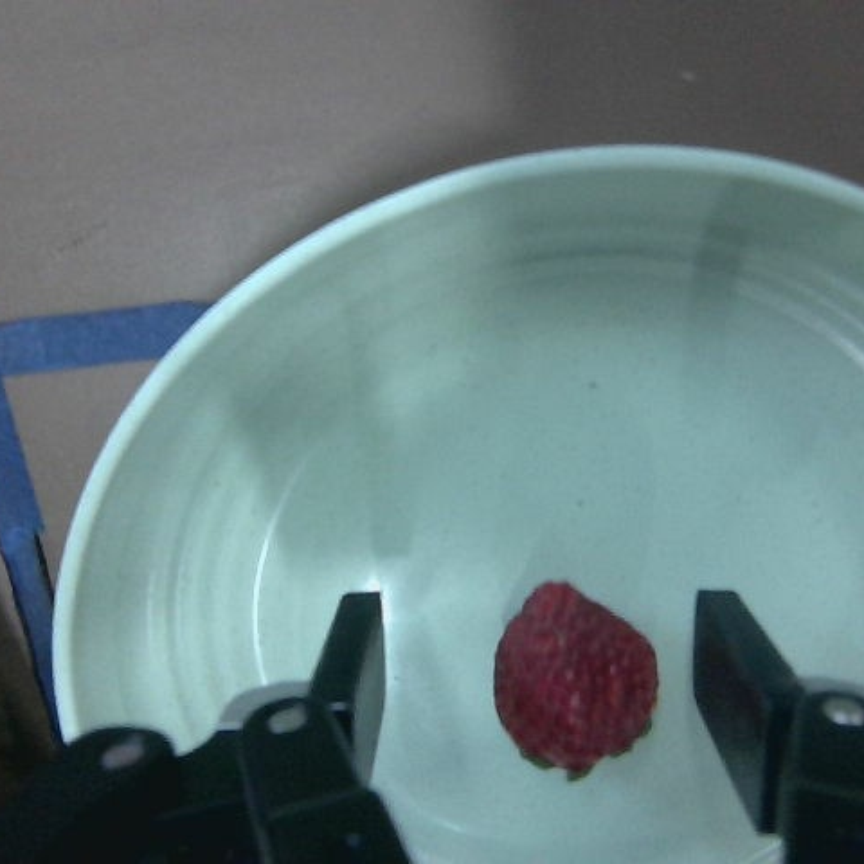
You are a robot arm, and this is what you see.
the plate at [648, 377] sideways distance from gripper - Right 1.9 cm
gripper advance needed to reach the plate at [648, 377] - 0.6 cm
